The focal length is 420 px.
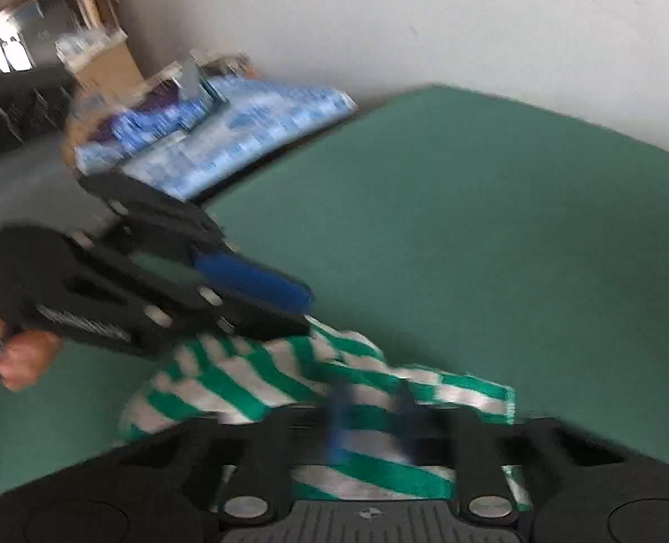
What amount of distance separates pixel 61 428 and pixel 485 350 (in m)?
0.337

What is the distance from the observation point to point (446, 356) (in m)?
0.238

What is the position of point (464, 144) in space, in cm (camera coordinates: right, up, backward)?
(13.6, 13.7, -41.7)

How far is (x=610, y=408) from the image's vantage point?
177 mm

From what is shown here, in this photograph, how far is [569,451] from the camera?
0.069 m

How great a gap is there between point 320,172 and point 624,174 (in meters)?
0.318

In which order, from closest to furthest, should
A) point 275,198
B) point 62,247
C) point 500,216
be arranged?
point 62,247, point 500,216, point 275,198

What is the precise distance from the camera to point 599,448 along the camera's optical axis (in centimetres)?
6.5

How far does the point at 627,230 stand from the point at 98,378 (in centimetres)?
44.9

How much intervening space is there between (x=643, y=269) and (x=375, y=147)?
32.1 cm

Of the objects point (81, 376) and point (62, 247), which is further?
point (81, 376)

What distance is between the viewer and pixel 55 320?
0.473 feet

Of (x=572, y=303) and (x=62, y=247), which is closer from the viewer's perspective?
(x=62, y=247)

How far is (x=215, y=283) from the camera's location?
197 millimetres

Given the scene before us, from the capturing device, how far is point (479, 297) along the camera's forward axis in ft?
0.862

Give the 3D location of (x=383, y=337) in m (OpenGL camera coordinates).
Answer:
(0.031, -0.042, -0.263)

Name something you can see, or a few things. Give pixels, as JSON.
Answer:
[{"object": "garment", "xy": [235, 384]}]

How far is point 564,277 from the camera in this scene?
0.250 metres
